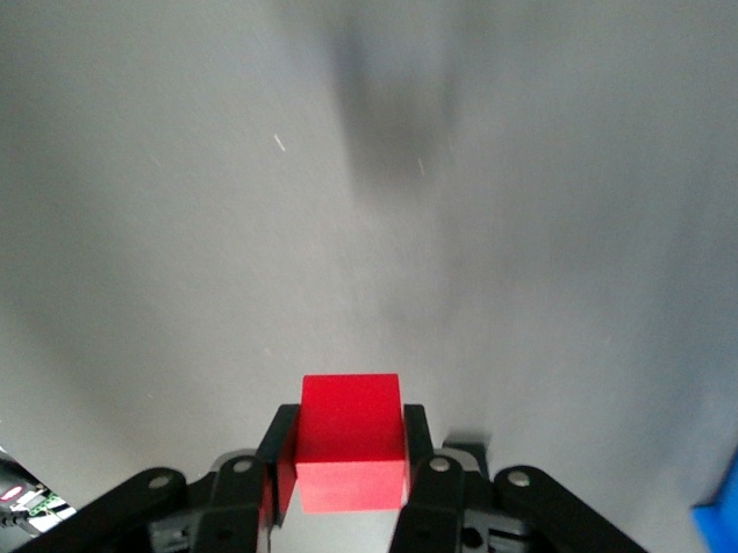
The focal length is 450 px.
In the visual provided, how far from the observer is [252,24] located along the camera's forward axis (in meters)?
0.183

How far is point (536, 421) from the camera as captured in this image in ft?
1.097

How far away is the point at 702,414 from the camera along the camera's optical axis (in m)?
0.330

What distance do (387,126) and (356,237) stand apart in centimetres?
6.2

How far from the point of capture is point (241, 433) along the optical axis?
1.130ft

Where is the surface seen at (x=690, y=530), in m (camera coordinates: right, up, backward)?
(0.316, -0.250, -0.436)

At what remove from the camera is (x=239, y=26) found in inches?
7.22

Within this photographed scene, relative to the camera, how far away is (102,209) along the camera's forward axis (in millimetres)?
233

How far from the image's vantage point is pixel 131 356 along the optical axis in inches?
11.67

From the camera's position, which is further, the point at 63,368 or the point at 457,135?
the point at 63,368

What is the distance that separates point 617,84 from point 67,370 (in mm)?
364

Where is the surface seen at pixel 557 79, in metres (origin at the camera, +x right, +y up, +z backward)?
(0.082, 0.086, -0.195)

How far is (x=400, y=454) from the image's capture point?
0.135m

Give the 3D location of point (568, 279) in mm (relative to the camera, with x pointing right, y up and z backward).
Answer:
(116, -2, -258)

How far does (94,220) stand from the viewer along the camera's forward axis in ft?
0.777

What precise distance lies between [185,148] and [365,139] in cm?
8.6

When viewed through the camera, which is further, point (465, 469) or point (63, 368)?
point (63, 368)

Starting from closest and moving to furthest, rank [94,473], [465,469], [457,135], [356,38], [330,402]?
[465,469] → [330,402] → [356,38] → [457,135] → [94,473]

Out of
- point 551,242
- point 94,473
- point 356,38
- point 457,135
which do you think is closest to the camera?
point 356,38

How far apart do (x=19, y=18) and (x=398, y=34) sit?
0.153 metres

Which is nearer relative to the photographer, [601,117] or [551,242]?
[601,117]

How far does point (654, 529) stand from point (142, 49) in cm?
56.6

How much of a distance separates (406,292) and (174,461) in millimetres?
254
